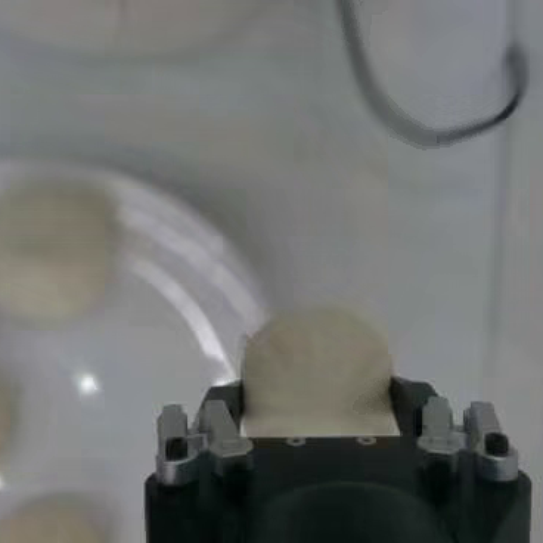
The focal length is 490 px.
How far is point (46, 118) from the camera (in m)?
0.327
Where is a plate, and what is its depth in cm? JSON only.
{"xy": [137, 357], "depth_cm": 33.8}
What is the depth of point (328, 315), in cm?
24.0
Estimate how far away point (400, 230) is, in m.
0.418
